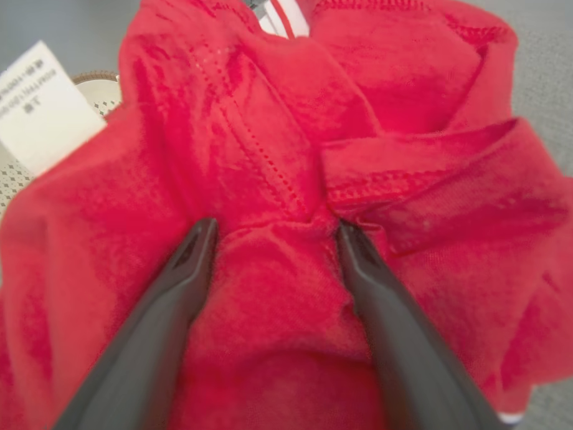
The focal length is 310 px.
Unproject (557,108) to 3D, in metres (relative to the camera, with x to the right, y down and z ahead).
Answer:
(0.127, -0.050, 0.138)

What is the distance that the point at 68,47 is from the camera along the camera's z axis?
76.6 centimetres

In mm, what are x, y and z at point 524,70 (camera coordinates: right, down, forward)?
(123, -75, 152)

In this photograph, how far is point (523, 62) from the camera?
155 mm

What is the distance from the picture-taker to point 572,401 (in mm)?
86

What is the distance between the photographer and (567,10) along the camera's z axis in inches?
7.49

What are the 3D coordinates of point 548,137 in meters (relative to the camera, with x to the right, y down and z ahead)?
(0.115, -0.034, 0.129)

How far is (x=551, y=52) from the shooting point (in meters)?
0.160

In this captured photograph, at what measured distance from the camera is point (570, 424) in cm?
8.4

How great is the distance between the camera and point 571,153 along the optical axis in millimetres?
125

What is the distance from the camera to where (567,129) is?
0.430 ft

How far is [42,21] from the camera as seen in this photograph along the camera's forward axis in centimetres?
82.4
